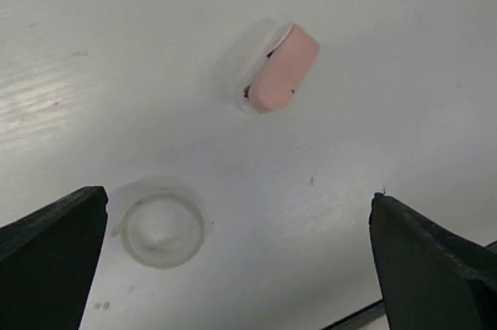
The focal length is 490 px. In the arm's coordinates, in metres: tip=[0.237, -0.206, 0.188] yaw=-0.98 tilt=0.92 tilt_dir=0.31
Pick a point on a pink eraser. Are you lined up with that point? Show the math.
Pink eraser: pixel (272, 87)
Spot straight below the gripper: (155, 169)
Gap right in the picture ≈ 0.066 m
Gap up in the picture ≈ 0.051 m
Picture right, in the arm's axes = (cos(yaw), sin(yaw)) = (cos(-0.98), sin(-0.98)) = (0.557, -0.830)
Picture up, in the arm's axes = (-sin(yaw), cos(yaw)) = (0.830, 0.557)
Move = gap right * picture right + gap up * picture up = 0.066 * (0.557, -0.830) + 0.051 * (0.830, 0.557) = (0.079, -0.026) m
Goal = tip + move = (0.237, -0.206) + (0.079, -0.026) = (0.316, -0.232) m
Distance to move = sqrt(0.079^2 + (-0.026)^2) = 0.083 m
Lined up (within 0.02 m)? 0.083 >= 0.02, so no
